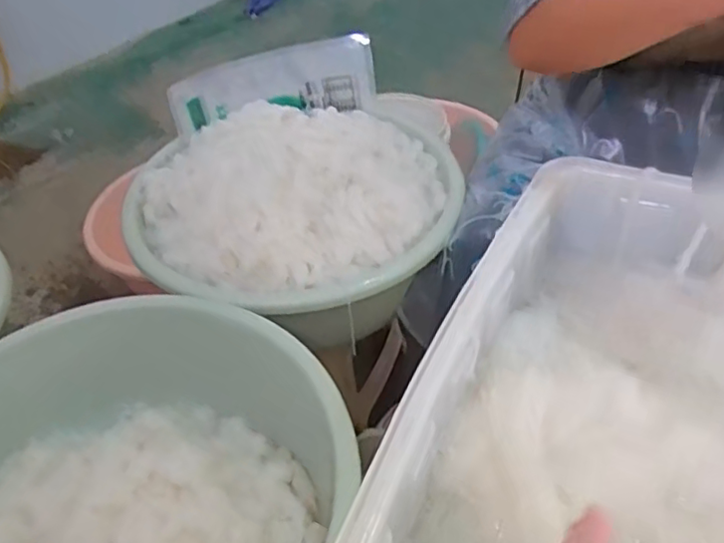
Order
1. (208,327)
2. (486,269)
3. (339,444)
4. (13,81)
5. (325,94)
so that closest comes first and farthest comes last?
(339,444) → (486,269) → (208,327) → (325,94) → (13,81)

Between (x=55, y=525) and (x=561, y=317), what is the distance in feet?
1.942

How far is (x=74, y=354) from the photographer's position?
70.8cm

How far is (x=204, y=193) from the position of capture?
2.584ft

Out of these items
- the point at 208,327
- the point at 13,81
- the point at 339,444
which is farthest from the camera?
the point at 13,81

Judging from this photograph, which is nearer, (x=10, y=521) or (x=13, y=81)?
(x=10, y=521)

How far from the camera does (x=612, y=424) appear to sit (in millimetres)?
637

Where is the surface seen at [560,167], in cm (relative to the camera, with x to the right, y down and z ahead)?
(24.5, -12.9, 78.8)

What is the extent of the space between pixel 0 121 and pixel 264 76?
136.7 cm

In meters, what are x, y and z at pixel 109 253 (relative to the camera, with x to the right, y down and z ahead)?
(-0.525, -0.037, 1.277)

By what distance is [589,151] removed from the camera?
0.868 metres

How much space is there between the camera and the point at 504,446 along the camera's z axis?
0.621 metres

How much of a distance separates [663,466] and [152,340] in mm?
569

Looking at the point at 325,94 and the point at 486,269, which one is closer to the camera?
the point at 486,269

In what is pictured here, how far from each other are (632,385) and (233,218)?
0.490 metres

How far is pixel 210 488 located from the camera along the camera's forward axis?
0.624 m

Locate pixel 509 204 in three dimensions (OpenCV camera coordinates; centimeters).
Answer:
(17.8, -8.1, 76.5)

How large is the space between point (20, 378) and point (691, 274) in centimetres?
79.7

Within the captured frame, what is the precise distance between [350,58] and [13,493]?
0.745 metres

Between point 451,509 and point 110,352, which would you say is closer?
point 451,509

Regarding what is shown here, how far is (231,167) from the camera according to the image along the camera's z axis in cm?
79.7

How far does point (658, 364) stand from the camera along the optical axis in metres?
0.704

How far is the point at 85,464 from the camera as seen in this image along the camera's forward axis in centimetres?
65.5
